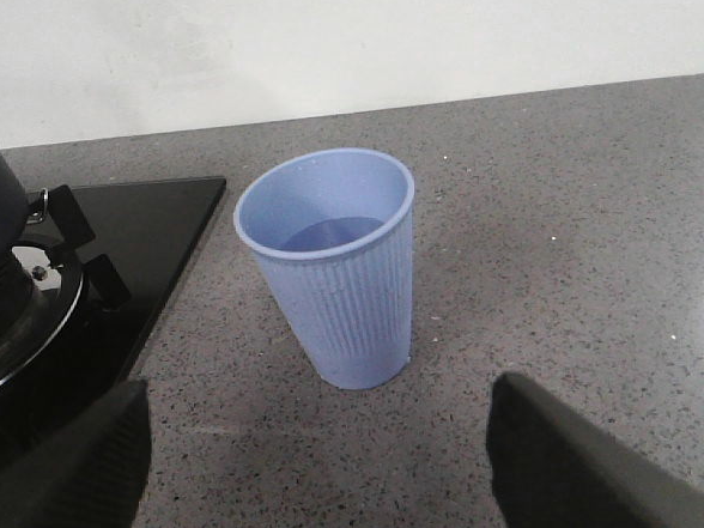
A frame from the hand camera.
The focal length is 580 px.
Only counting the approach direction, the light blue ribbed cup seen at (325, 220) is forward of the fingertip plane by 200 mm.
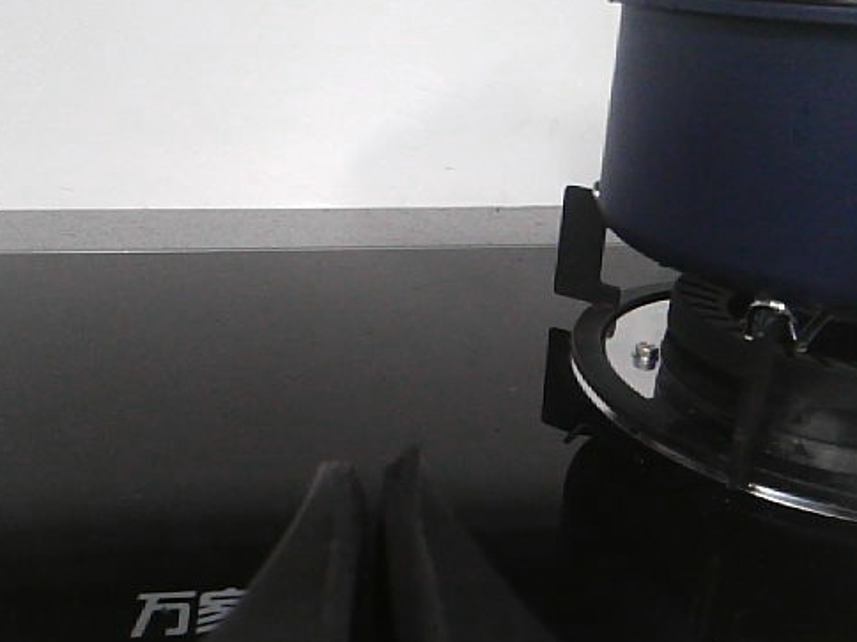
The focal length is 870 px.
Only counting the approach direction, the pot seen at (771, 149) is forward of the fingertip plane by 144 mm.
